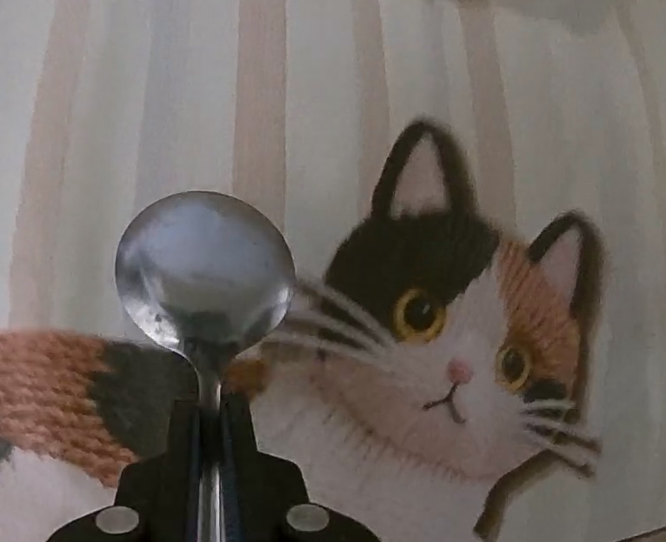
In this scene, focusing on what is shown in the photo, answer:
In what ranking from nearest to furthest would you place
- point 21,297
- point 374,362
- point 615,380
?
point 21,297 < point 374,362 < point 615,380

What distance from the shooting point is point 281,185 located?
149 mm

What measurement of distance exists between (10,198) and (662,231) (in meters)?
0.237

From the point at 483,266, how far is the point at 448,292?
1.6 cm

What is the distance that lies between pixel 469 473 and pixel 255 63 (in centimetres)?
14.1

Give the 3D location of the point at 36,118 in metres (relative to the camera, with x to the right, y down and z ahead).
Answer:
(-0.084, -0.045, 0.133)

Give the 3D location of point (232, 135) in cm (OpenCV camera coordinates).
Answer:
(-2.8, -3.9, 14.8)

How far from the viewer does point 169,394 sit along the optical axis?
13.3cm

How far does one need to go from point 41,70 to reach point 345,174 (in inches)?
3.84

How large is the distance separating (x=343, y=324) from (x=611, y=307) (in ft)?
0.345

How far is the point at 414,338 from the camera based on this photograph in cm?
15.4

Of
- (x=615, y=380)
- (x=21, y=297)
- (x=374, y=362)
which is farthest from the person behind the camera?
(x=615, y=380)

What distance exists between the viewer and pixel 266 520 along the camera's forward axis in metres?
0.081

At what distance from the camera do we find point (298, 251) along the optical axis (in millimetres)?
148

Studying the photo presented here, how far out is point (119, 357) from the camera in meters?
0.131

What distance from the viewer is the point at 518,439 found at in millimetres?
160

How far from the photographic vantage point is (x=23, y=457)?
0.119m

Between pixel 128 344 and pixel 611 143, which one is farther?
pixel 611 143

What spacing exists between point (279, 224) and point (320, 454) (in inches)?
2.56

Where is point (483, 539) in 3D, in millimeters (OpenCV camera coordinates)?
(53, 85, 153)

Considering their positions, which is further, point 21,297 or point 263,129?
point 263,129

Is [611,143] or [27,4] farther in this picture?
[611,143]

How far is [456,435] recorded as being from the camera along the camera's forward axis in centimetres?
15.3
